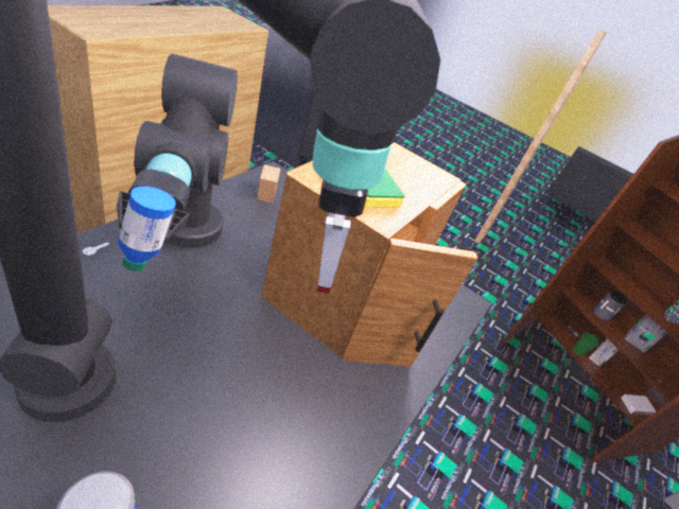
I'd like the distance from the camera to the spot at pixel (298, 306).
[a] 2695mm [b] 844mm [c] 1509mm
b
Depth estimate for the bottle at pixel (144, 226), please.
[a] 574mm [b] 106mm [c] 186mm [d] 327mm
a
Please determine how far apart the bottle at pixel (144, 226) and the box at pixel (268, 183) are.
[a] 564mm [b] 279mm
a
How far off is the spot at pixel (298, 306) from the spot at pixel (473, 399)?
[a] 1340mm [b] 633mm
a
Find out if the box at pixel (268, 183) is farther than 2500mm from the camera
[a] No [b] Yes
a
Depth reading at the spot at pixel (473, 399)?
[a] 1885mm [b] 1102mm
a
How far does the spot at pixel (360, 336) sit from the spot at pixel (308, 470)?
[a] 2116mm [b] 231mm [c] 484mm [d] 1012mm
b
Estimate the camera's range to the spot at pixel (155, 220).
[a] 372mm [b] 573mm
b
